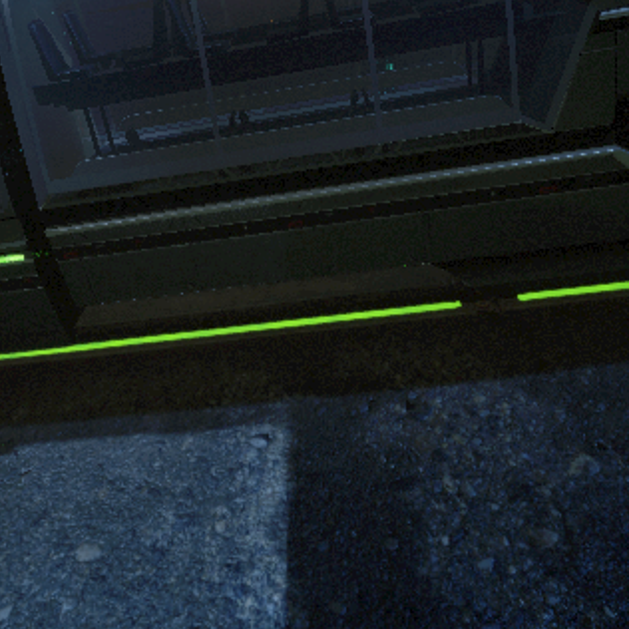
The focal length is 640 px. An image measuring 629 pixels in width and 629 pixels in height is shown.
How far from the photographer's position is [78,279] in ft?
26.7

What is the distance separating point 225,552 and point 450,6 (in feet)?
21.0

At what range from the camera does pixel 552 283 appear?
8.82 metres

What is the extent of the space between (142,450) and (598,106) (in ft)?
22.3

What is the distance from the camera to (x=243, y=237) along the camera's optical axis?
7.84 meters

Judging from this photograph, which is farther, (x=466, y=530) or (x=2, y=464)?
(x=2, y=464)

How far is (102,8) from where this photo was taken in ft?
72.1

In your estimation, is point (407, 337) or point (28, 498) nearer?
point (28, 498)

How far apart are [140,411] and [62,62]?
487 cm

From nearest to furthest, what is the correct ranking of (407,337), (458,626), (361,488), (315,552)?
(458,626) < (315,552) < (361,488) < (407,337)

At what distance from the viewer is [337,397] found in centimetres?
886

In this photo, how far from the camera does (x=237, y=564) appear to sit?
22.5 ft

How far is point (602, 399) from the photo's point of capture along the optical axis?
827 cm

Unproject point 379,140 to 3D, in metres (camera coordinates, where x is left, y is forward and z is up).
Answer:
(-0.70, 7.05, 1.98)

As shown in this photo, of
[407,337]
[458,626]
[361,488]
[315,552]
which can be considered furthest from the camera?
[407,337]

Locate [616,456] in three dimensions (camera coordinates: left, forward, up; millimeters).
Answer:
(-3155, 7510, -1435)

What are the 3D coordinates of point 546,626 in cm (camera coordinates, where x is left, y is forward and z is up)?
(-189, 606, -255)

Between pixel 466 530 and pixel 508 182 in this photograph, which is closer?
pixel 466 530

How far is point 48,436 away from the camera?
349 inches

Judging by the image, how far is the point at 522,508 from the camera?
23.2ft

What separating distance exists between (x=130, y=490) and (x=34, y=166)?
14.5 feet

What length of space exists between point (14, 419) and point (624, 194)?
866 cm

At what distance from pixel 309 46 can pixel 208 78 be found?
1197 millimetres
